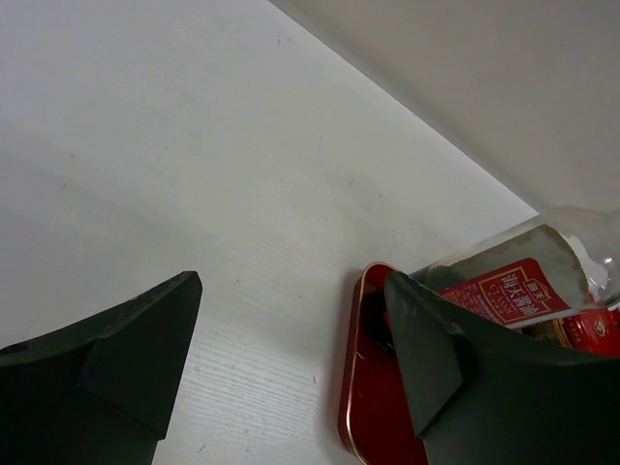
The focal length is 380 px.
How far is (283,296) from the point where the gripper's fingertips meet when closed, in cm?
15.1

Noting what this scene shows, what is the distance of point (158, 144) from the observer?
0.293 m

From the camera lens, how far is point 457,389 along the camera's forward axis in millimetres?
81

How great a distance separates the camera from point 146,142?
0.943ft

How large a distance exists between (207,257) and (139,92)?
0.149 metres

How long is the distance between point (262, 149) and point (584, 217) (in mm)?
253

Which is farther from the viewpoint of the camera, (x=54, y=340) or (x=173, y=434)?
(x=173, y=434)

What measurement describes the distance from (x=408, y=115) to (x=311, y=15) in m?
0.193

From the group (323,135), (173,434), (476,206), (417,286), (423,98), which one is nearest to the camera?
(417,286)

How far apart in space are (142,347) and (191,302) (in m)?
0.043

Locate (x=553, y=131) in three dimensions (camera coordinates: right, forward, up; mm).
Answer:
(384, 571, 163)

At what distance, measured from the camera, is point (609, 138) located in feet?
1.837

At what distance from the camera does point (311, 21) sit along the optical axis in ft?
1.695

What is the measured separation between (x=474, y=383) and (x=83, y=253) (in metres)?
0.232

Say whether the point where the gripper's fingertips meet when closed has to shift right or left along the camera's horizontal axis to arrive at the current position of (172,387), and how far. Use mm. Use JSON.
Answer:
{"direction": "left", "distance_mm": 37}

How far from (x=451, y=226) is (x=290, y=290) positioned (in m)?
0.275

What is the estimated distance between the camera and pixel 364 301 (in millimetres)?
325

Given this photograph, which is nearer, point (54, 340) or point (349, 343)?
point (54, 340)

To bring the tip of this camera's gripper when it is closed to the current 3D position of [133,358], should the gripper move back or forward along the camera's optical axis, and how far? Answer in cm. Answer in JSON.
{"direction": "back", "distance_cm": 5.7}

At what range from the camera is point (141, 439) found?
0.098 m

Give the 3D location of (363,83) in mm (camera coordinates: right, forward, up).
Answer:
(83, 511, 209)

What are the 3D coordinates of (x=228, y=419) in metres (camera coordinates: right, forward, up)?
(-0.047, 0.237, -0.115)

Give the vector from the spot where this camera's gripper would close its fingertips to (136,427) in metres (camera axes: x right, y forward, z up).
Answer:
(-0.037, -0.055, -0.031)

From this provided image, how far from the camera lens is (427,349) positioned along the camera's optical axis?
0.328ft

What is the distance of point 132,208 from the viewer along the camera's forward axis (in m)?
0.260

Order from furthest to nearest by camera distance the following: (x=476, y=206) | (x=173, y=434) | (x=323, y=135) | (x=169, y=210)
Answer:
(x=476, y=206) → (x=323, y=135) → (x=169, y=210) → (x=173, y=434)

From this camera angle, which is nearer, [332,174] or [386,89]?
[332,174]
